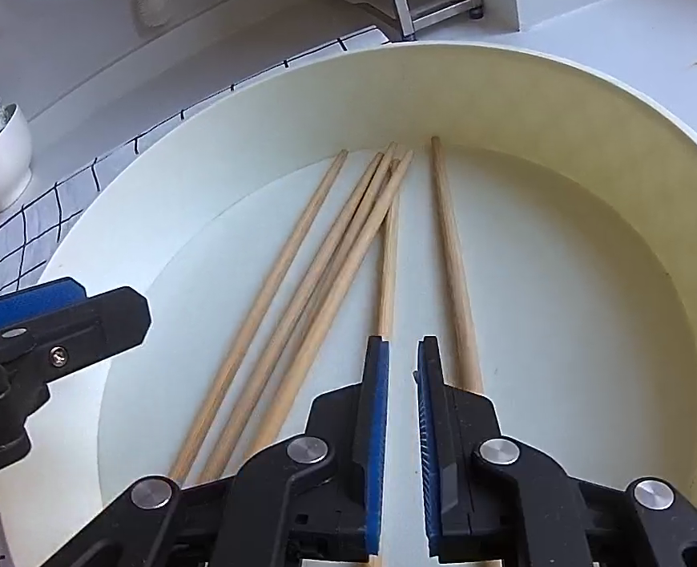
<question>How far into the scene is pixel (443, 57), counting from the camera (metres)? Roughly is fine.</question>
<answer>0.21 metres.</answer>
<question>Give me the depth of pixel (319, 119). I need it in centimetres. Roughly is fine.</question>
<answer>26 centimetres.</answer>
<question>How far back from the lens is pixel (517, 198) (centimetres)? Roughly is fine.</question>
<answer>22 centimetres.</answer>
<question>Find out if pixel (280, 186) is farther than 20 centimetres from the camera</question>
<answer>Yes.</answer>
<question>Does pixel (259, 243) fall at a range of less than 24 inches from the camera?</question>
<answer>Yes.</answer>
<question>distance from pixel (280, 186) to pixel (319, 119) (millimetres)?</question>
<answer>44 millimetres.</answer>
